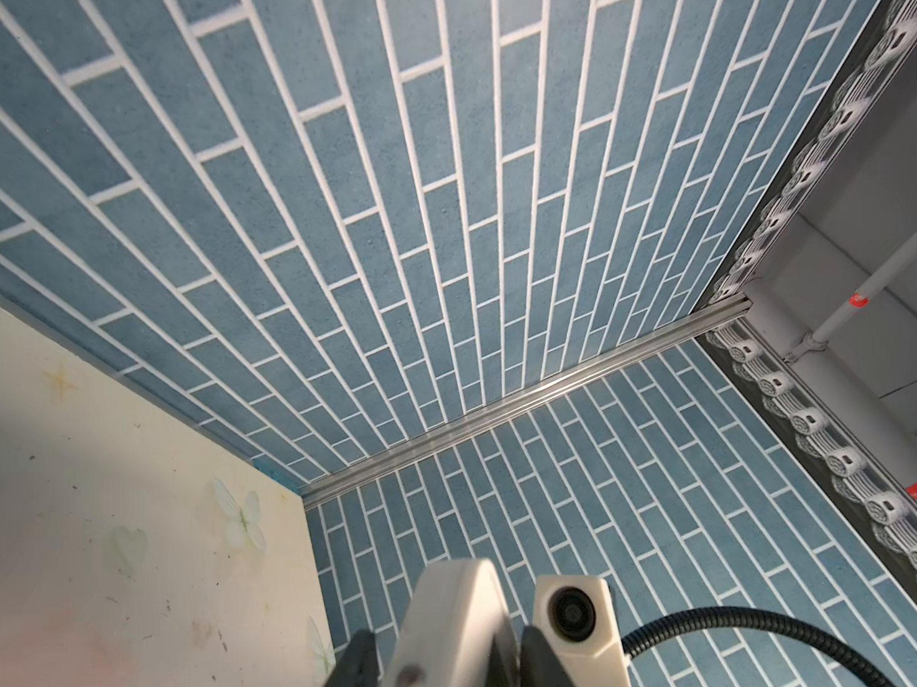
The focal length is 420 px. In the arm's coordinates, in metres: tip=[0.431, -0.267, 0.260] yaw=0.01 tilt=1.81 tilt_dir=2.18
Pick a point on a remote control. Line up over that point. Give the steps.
Remote control: pixel (454, 598)
Spot straight below the gripper: left of the image
Gap right in the image ≈ -0.011 m, after correcting for the viewing angle (in raw pixels, the point is right of the landing spot)
Gap up in the image ≈ -0.016 m
Image right, in the arm's axes = (cos(yaw), sin(yaw)) = (cos(0.01), sin(0.01)) = (1.000, 0.010)
Image up, in the arm's axes = (-sin(yaw), cos(yaw)) = (-0.010, 1.000)
Move = gap right * image right + gap up * image up = -0.011 * (1.000, 0.010) + (-0.016) * (-0.010, 1.000) = (-0.011, -0.016) m
Target = tip + move = (0.431, -0.267) + (-0.011, -0.016) = (0.420, -0.283) m
Length of the move = sqrt((-0.011)^2 + (-0.016)^2) = 0.019 m
Lined up before the move (within 0.02 m)? 0.019 < 0.02, so yes
